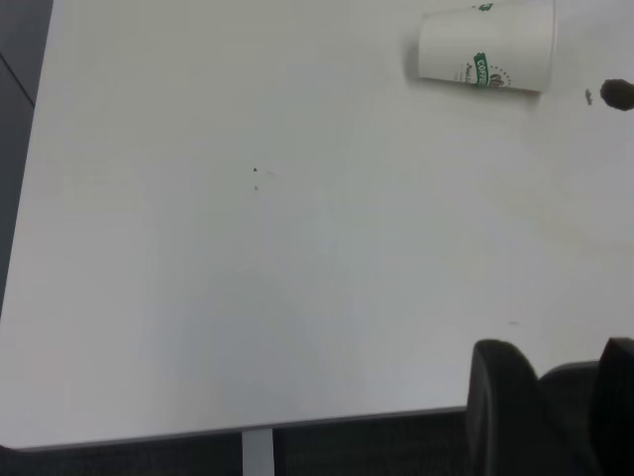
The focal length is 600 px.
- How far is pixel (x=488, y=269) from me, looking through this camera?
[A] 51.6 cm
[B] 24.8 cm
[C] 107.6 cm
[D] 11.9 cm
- [A] 51.6 cm
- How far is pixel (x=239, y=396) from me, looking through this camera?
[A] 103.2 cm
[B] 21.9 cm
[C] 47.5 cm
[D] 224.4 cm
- [C] 47.5 cm
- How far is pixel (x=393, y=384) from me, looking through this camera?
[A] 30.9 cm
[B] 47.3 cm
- [B] 47.3 cm
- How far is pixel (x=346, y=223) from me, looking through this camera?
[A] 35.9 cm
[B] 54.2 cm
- [B] 54.2 cm
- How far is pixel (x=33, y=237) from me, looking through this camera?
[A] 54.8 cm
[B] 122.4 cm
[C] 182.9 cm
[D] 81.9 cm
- [A] 54.8 cm
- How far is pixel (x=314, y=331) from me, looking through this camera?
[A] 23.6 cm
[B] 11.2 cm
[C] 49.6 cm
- [C] 49.6 cm
